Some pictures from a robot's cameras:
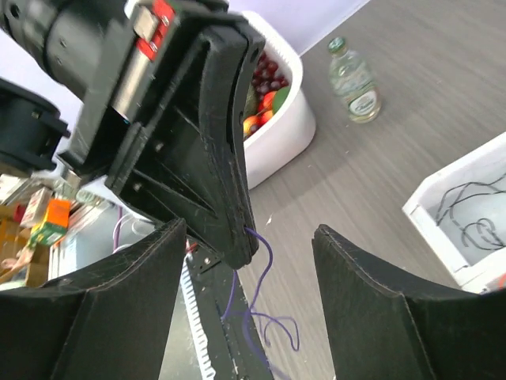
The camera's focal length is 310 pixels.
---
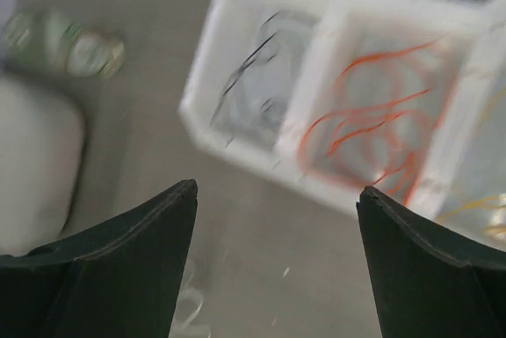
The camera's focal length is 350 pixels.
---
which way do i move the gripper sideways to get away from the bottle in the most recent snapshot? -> Right.
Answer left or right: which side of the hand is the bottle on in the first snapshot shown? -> Right.
